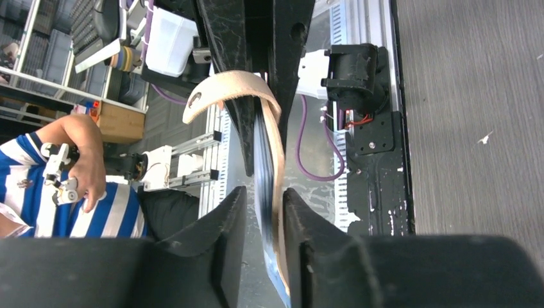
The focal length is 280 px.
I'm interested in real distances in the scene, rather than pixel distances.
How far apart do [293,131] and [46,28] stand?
373.0cm

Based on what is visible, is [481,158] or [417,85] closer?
[481,158]

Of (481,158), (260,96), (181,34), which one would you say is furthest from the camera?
(481,158)

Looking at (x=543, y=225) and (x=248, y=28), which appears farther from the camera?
(x=543, y=225)

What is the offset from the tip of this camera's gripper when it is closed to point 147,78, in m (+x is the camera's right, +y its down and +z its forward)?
(-0.185, -0.140, 0.278)

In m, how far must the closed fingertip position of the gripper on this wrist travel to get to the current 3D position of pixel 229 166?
0.63

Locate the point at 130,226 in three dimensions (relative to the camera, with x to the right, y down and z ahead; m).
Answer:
(-0.488, 0.242, 0.974)

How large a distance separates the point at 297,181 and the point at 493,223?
0.33 meters

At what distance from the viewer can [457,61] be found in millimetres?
425

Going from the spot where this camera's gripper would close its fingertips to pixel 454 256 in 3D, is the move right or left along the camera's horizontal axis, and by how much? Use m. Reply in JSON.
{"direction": "right", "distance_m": 0.025}

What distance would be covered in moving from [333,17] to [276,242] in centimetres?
60.8

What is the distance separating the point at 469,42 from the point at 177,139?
2.70 metres

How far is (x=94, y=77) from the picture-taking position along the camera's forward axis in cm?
326.4

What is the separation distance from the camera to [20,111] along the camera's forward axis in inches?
141.35

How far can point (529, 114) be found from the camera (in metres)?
0.35

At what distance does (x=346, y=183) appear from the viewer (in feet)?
1.69

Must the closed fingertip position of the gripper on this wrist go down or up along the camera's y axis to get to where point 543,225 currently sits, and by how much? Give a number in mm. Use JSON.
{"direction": "down", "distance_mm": 63}

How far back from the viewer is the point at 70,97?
125.80 inches

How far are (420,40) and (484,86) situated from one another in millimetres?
134

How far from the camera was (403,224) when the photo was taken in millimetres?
433

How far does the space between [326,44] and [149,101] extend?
11.209ft

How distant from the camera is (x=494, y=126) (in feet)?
1.24

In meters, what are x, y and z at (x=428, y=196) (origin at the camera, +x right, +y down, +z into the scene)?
(0.243, 0.058, 0.417)

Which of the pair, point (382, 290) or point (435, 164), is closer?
point (382, 290)

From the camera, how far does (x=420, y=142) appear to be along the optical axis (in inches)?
17.33

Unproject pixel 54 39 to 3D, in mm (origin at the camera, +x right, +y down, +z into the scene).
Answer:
(-2398, -1320, 3067)

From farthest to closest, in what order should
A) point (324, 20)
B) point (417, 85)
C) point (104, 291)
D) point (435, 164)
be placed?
point (324, 20) → point (417, 85) → point (435, 164) → point (104, 291)
